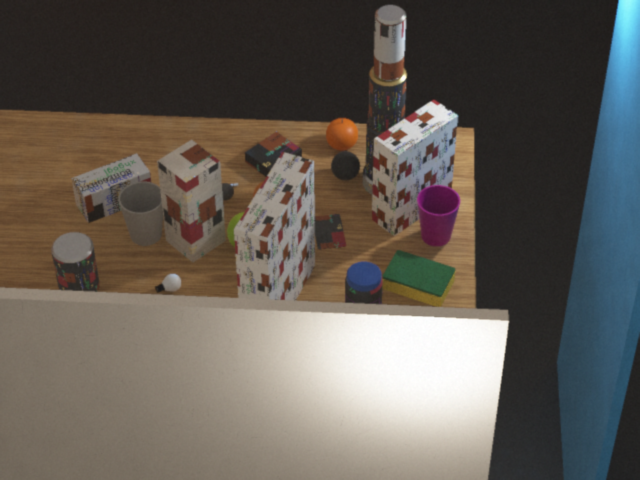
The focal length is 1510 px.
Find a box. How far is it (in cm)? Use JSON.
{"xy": [278, 233], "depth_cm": 250.1}
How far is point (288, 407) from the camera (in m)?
2.250
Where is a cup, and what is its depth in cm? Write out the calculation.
Position in the image: (437, 214)
Edge pixels: (438, 185), (438, 246)
Size in the image = 246 - 185 = 61 px
Actual size ≈ 11.3 cm
Depth = focal length * actual size / size in the image = 1510 * 11.3 / 61 = 279.7 cm
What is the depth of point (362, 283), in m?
2.594
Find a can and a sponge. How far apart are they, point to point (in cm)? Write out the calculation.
Can: at (75, 263), depth ≈ 263.6 cm
Sponge: at (418, 278), depth ≈ 270.0 cm
Difference across the image ≈ 60.3 cm
Depth difference = 270.0 - 263.6 = 6.4 cm
Straight-line distance = sqrt(difference across the image^2 + depth difference^2) = sqrt(60.3^2 + 6.4^2) = 60.6 cm
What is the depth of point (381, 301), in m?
2.648
